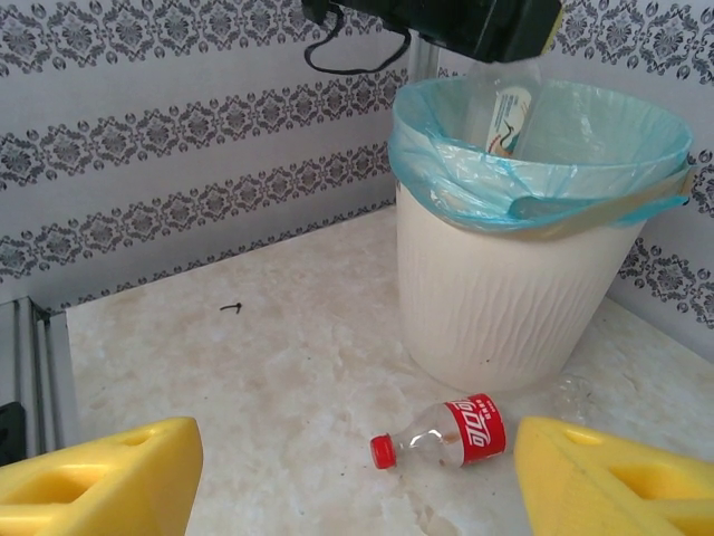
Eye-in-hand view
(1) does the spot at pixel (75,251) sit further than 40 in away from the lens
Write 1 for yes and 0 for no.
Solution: 0
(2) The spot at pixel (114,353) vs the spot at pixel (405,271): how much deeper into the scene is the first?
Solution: The depth gap between the spot at pixel (405,271) and the farther spot at pixel (114,353) is 3.1 in.
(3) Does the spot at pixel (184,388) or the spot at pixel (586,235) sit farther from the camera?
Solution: Of the spot at pixel (184,388) and the spot at pixel (586,235), the more distant from the viewpoint is the spot at pixel (184,388).
